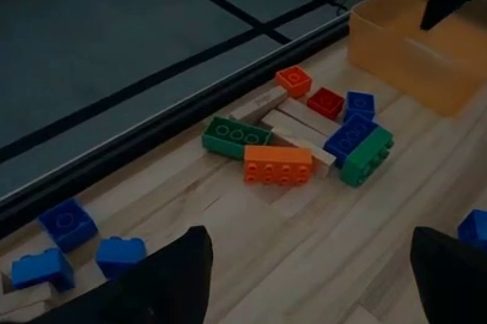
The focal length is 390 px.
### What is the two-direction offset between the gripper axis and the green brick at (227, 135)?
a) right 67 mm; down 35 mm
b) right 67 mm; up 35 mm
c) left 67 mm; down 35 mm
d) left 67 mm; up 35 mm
c

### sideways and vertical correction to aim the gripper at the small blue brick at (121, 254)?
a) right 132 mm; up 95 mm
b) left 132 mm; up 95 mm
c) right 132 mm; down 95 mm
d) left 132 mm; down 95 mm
d

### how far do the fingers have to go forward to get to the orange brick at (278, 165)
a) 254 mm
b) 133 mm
a

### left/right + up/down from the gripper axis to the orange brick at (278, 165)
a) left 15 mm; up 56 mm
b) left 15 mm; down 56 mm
b

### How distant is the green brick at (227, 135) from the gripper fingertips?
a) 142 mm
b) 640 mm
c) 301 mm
c

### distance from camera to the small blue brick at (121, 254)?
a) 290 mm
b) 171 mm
a

